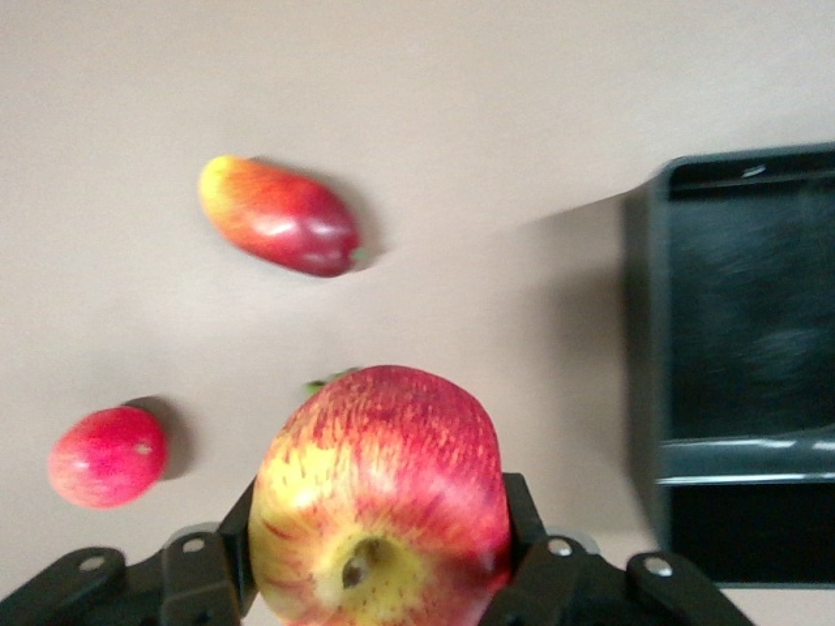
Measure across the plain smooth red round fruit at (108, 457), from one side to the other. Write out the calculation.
Physical size ≈ 7.4 cm
Opposite edges: (75, 424), (144, 493)
Apparent size = √((144 − 75)² + (493 − 424)²) = 98 px
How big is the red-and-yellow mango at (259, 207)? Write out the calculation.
Physical size ≈ 12.0 cm
Opposite edges: (199, 185), (363, 247)
Apparent size = √((363 − 199)² + (247 − 185)²) = 175 px
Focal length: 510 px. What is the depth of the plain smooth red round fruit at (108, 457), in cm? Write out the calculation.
Depth = focal length × physical size ÷ apparent size = 510 × 7.4 ÷ 98 = 38.5 cm
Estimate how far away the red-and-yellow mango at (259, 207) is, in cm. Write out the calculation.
Depth = focal length × physical size ÷ apparent size = 510 × 12.0 ÷ 175 = 35.0 cm
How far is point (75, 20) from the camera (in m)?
0.375
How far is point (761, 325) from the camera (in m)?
0.354
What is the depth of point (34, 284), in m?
0.418
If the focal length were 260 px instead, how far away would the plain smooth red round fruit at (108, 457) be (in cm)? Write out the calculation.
Depth = focal length × physical size ÷ apparent size = 260 × 7.4 ÷ 98 = 19.6 cm
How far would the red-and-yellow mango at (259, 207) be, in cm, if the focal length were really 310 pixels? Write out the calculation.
Depth = focal length × physical size ÷ apparent size = 310 × 12.0 ÷ 175 = 21.3 cm
